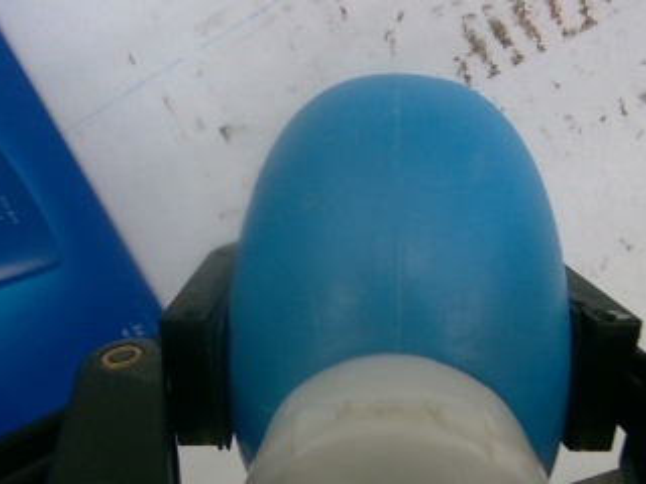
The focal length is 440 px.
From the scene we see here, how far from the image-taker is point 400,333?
2.58 inches

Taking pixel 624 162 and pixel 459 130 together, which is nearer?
pixel 459 130

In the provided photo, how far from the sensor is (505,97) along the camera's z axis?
0.200m

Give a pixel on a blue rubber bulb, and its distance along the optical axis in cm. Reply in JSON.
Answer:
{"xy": [398, 243], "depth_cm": 6.9}

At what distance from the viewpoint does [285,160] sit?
0.082 m

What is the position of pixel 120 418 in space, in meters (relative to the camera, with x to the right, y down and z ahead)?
(-0.026, 0.023, 0.057)

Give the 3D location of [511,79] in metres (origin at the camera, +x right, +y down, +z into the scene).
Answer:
(0.086, -0.074, 0.198)

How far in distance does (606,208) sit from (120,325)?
24.0 centimetres

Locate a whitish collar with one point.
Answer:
[398,424]

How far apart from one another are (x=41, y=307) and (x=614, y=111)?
26.1cm

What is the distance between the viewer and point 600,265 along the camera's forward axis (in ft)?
0.699

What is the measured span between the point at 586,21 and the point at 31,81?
267mm

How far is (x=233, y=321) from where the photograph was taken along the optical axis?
7.9cm

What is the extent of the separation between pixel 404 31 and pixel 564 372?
0.172 metres

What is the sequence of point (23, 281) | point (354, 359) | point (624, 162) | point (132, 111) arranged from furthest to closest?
1. point (132, 111)
2. point (624, 162)
3. point (23, 281)
4. point (354, 359)

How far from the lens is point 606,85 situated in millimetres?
194

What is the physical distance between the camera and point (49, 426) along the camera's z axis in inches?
2.62

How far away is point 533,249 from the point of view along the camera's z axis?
0.242 ft

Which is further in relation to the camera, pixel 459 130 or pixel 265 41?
pixel 265 41
